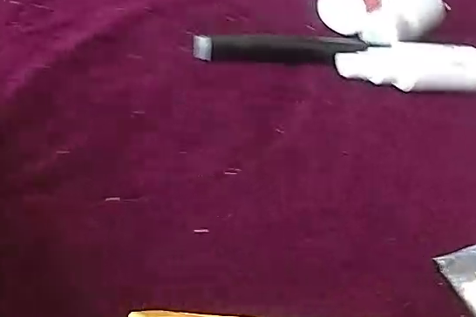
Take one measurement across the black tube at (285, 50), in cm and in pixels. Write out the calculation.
Physical span ≈ 10.1 cm
Edges: (192, 48), (355, 52)
Span in pixels = √((355 − 192)² + (52 − 48)²) = 163 px
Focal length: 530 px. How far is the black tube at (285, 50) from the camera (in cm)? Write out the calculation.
Distance = focal length × physical span / span in pixels = 530 × 10.1 / 163 = 32.8 cm
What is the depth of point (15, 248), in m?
0.208
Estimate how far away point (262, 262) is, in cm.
22.1
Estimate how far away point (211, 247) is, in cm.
22.2
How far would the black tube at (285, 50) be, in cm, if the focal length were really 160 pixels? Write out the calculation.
Distance = focal length × physical span / span in pixels = 160 × 10.1 / 163 = 9.9 cm
